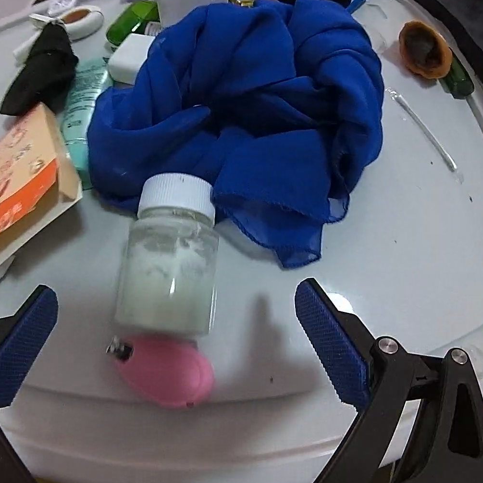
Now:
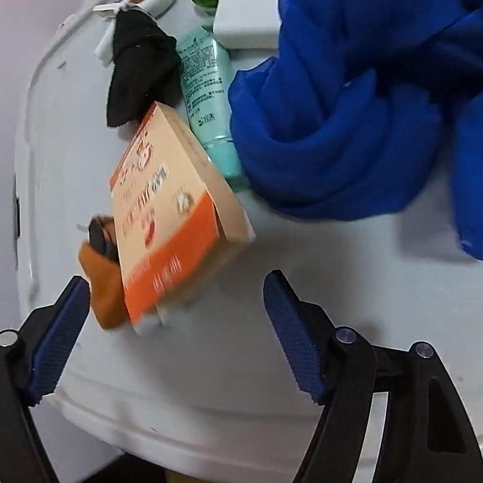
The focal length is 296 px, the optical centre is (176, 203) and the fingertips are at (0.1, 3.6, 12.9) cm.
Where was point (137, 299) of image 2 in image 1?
out of view
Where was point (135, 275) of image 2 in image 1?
out of view
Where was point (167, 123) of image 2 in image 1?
[44, 116]
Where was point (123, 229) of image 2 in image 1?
out of view
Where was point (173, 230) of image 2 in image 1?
[22, 184]
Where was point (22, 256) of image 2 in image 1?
out of view
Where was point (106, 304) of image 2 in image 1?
out of view
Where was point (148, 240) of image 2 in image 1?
[1, 193]
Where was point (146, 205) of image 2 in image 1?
[7, 170]
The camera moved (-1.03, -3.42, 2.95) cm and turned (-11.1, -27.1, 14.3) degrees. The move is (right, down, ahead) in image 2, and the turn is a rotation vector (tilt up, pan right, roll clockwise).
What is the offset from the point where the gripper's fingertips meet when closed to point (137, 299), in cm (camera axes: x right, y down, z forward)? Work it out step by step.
In image 1: out of view, so can't triangulate
Estimated depth ≈ 12.2 cm
Right of the camera ≈ -1.7 cm
Down from the camera ≈ 4.2 cm
Offset = (right, down, depth) - fingertips = (-1.7, 4.2, 12.2) - (0.1, 3.6, 12.9) = (-1.8, 0.6, -0.7) cm
If I closed now, would that point be between the fingertips? yes
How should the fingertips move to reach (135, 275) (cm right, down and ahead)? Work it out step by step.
In image 1: out of view, so can't triangulate
Estimated depth ≈ 12.7 cm
Right of the camera = (x - centre x) × depth / focal length = (135 - 176) × 12.7 / 296 = -1.8 cm
Down from the camera = (y - centre y) × depth / focal length = (275 - 203) × 12.7 / 296 = 3.1 cm
Offset = (right, down, depth) - fingertips = (-1.8, 3.1, 12.7) - (0.1, 3.6, 12.9) = (-1.9, -0.5, -0.2) cm
If I closed now, would that point be between the fingertips? yes
